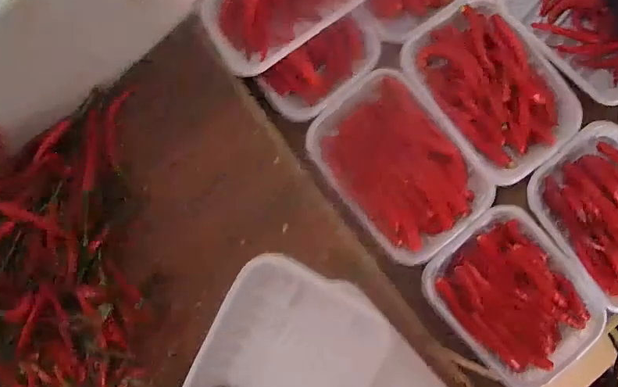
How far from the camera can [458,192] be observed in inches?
13.07

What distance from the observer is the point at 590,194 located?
306 millimetres

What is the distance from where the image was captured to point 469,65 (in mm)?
329

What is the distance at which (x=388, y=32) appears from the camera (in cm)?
34.6

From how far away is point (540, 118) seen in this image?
0.318 metres

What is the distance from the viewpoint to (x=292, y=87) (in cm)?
36.5

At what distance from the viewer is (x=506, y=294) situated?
12.62 inches

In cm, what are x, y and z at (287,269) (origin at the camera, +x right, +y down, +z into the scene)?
(-1.2, 4.2, 26.2)

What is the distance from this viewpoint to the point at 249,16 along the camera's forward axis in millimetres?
351

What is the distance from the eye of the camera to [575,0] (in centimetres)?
31.9

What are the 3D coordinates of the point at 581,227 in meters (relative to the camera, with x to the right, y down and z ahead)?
(0.195, 0.029, 0.307)
